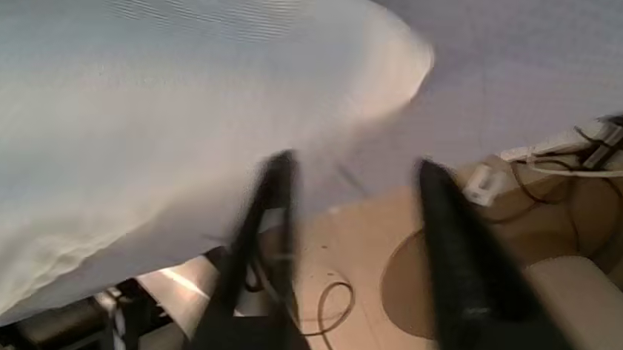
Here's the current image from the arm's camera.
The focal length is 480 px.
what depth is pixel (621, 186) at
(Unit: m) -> 1.075 m
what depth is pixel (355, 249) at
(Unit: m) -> 1.065 m
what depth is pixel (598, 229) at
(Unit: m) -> 1.124 m
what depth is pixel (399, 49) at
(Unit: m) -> 0.195 m
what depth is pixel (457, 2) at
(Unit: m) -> 0.231 m
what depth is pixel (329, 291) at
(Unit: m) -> 1.103 m
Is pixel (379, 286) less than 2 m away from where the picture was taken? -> Yes
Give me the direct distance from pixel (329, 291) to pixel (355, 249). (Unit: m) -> 0.123 m
